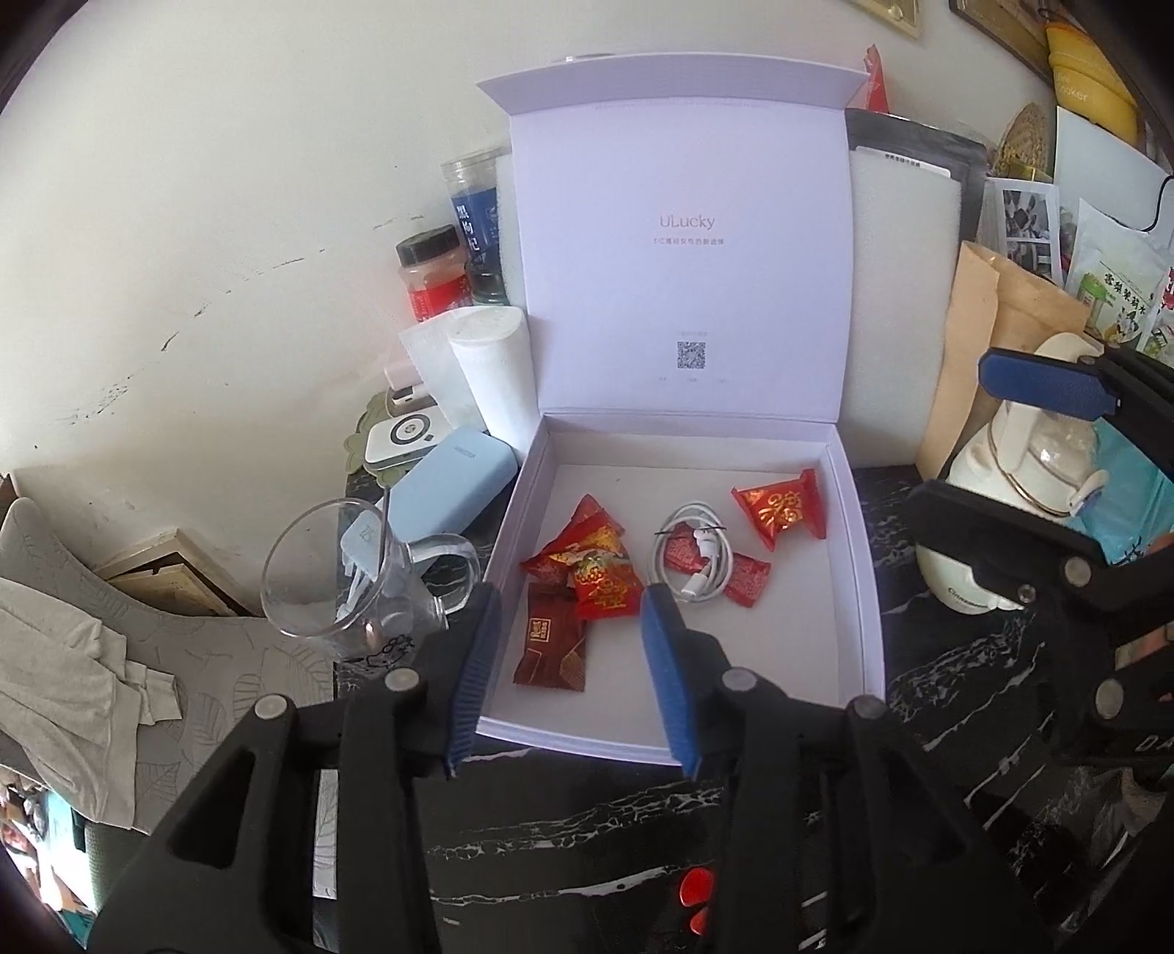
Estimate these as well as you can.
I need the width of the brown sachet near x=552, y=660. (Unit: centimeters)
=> I'd estimate 4 cm.
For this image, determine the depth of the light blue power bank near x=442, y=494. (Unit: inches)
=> Its depth is about 13 in.
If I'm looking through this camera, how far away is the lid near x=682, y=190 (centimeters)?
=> Roughly 23 cm from the viewpoint.
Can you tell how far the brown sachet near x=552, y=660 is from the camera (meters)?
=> Around 0.25 m.
